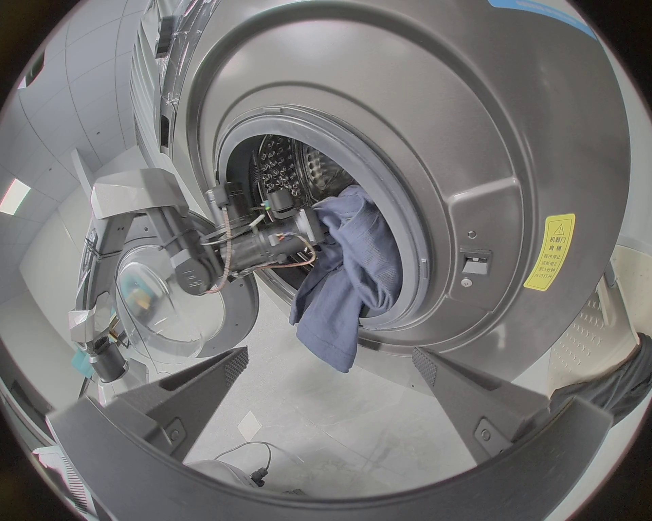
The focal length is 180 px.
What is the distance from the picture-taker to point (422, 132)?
7.1 centimetres

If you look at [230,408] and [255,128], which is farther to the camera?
[230,408]

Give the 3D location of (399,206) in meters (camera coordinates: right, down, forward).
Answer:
(0.047, -0.034, 0.105)

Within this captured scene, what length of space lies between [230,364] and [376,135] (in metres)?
0.150

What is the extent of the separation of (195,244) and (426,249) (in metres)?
0.258

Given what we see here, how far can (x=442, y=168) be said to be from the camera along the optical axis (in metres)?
0.077

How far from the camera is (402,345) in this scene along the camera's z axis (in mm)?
232

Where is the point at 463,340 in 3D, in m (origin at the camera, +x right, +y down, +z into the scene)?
(0.144, 0.084, 0.145)

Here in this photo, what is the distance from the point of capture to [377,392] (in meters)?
0.415

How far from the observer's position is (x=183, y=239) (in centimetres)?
18.8

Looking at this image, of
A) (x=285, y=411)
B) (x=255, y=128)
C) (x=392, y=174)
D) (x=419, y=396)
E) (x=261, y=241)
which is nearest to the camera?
(x=392, y=174)

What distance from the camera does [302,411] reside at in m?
0.442

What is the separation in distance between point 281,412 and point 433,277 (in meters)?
0.636

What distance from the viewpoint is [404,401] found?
36.6 centimetres

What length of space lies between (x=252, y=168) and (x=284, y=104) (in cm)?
17.4

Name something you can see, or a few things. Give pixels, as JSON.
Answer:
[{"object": "door", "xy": [157, 298]}, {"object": "dark cloth", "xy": [622, 389]}, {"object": "gray ring", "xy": [414, 231]}]

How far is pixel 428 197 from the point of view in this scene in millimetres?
94

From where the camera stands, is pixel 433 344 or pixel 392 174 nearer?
pixel 392 174
